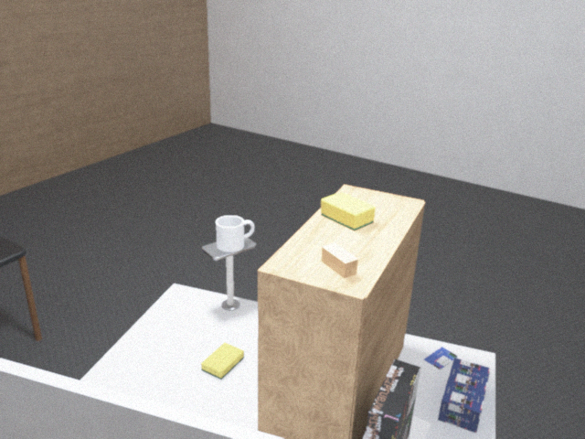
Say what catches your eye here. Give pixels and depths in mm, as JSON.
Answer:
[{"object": "card", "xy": [441, 358], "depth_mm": 1516}, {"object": "box", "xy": [464, 395], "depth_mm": 1303}, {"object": "sponge", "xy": [222, 360], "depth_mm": 1441}]

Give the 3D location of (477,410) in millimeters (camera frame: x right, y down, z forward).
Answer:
(419, 431, 1263)

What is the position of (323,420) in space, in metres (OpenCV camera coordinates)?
(0.062, 0.408, 1.134)

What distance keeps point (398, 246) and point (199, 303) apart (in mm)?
776

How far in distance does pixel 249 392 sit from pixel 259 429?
15.5cm

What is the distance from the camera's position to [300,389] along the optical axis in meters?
1.127

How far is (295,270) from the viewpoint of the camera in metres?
1.057

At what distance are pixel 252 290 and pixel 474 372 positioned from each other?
1684 mm

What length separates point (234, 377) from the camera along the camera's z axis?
1.425 metres

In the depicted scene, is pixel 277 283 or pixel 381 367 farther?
pixel 381 367

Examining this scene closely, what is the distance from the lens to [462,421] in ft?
4.221

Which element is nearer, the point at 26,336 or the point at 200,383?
the point at 200,383

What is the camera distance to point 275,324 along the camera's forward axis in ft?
3.564

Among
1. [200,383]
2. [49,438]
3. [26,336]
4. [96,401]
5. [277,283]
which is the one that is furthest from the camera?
[26,336]

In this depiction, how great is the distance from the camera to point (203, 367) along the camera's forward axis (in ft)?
4.699

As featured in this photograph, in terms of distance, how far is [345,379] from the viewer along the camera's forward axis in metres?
1.065

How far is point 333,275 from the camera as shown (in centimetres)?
104.4

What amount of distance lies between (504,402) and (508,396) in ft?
0.158
